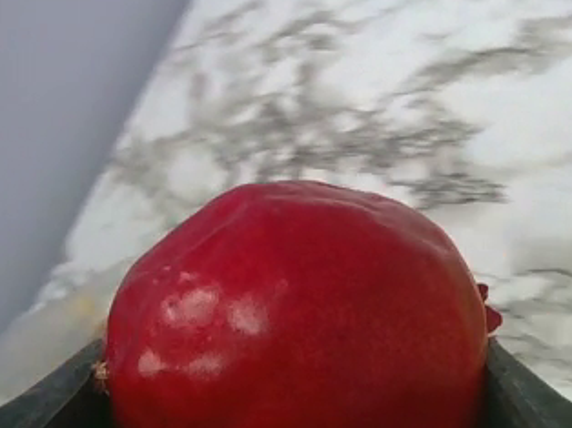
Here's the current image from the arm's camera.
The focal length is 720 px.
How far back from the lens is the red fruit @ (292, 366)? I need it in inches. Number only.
4.0
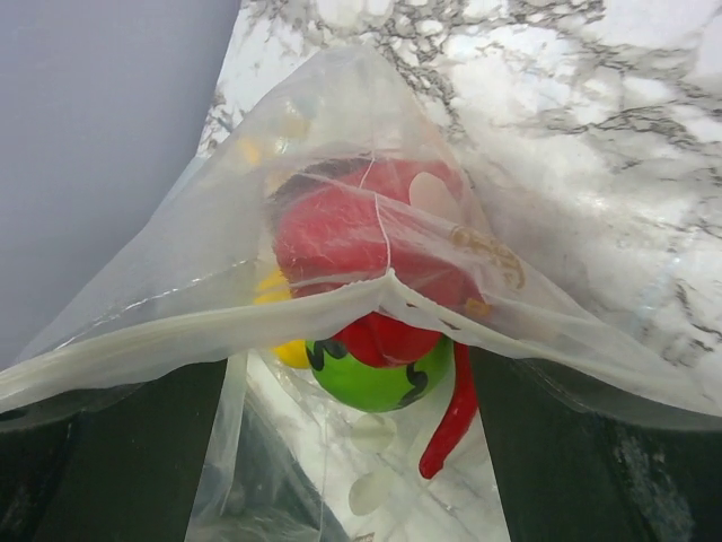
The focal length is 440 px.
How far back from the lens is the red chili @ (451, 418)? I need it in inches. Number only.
7.8
